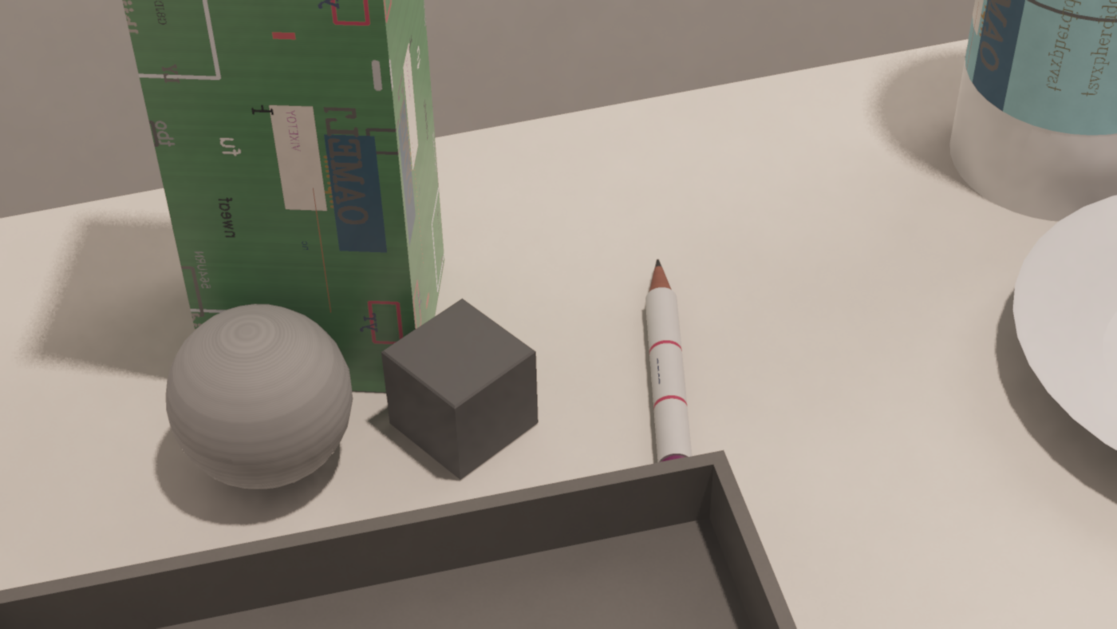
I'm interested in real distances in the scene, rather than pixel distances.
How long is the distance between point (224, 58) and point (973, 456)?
262mm

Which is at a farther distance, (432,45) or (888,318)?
(432,45)

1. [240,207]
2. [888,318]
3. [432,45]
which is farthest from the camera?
[432,45]

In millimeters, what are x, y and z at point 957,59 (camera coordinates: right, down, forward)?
(160, -102, 714)

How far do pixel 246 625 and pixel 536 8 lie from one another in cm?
51.0

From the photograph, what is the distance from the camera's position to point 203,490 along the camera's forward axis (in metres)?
0.558

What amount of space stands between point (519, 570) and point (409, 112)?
14.1 cm

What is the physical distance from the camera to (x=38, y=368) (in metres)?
0.597

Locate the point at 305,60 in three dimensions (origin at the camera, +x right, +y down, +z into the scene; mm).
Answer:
(-70, -70, 493)

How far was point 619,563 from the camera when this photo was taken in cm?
53.1

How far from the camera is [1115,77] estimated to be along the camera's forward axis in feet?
1.961

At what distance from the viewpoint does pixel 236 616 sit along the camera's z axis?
519 millimetres

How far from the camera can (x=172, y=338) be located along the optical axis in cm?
60.7

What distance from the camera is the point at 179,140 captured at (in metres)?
0.517

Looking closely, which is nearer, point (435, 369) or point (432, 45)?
point (435, 369)

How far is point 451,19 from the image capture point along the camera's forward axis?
3.091ft

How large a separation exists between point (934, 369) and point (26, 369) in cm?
30.4
